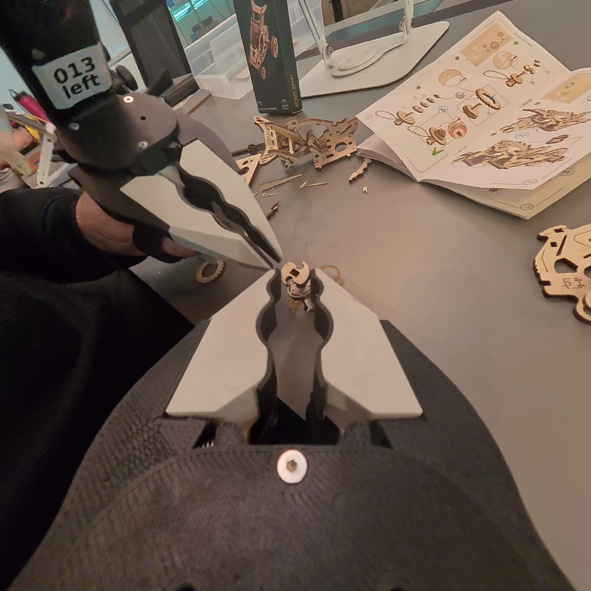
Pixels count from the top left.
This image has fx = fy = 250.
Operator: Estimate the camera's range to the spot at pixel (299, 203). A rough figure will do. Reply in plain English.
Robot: The spot at pixel (299, 203) is at a depth of 26 cm.
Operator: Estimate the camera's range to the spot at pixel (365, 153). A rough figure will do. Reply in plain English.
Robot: The spot at pixel (365, 153) is at a depth of 25 cm.
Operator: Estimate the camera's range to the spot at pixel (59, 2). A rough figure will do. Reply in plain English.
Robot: The spot at pixel (59, 2) is at a depth of 11 cm.
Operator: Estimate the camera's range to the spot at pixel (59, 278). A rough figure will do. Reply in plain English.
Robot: The spot at pixel (59, 278) is at a depth of 26 cm.
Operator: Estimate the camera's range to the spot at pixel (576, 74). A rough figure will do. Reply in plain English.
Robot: The spot at pixel (576, 74) is at a depth of 21 cm.
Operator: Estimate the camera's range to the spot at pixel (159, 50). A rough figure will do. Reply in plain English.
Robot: The spot at pixel (159, 50) is at a depth of 131 cm.
